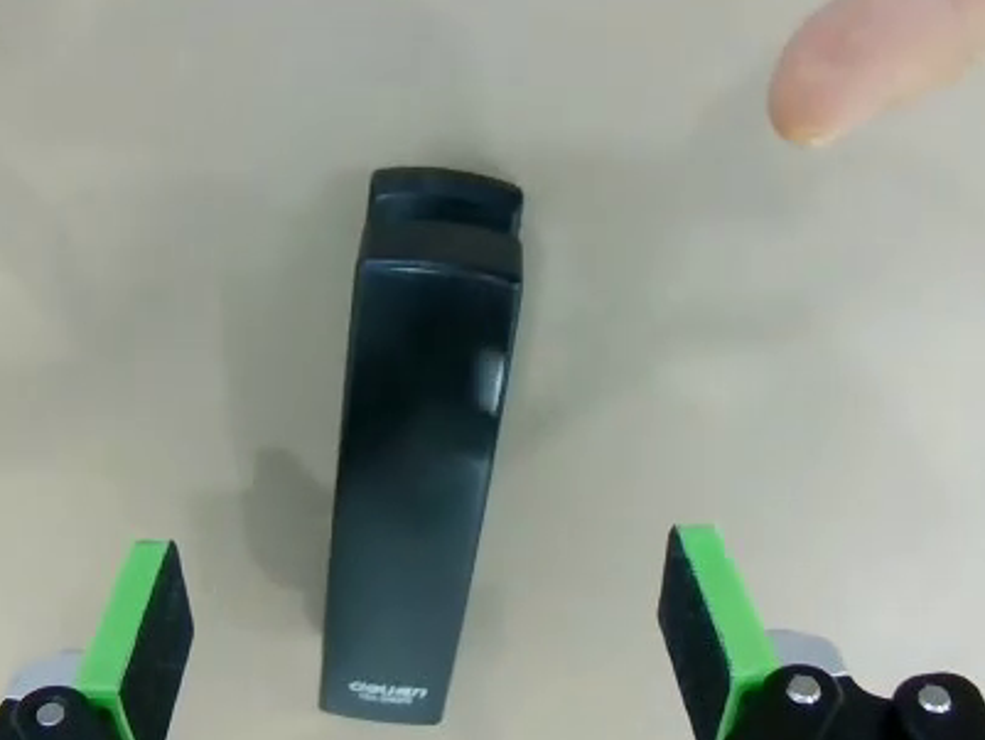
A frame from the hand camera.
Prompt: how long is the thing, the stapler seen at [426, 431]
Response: The true length of the stapler seen at [426, 431], not its pixel size, is 11.8cm.

